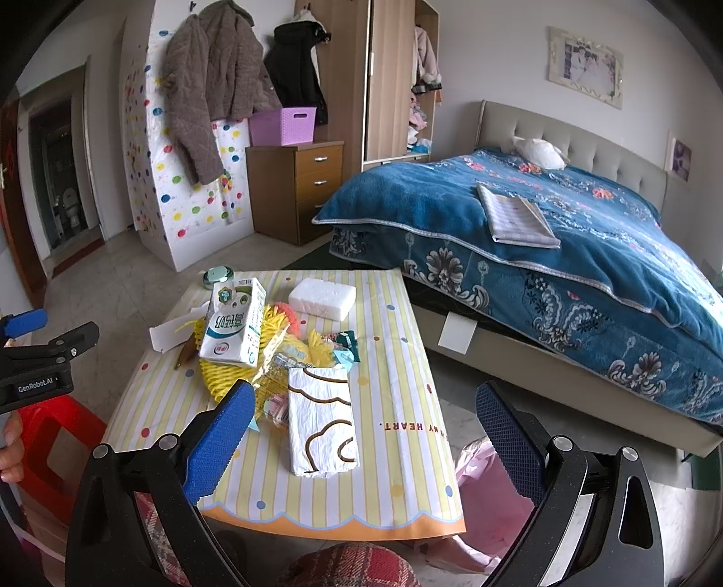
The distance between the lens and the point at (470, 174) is 84.7 cm.
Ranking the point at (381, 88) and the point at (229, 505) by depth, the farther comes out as the point at (381, 88).
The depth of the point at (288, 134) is 126.5 cm.
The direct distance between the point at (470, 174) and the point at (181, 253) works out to 150.7 cm.
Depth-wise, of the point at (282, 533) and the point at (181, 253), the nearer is the point at (282, 533).
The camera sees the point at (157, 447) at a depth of 5.9 cm.
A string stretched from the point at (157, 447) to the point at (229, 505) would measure 23.6 cm.
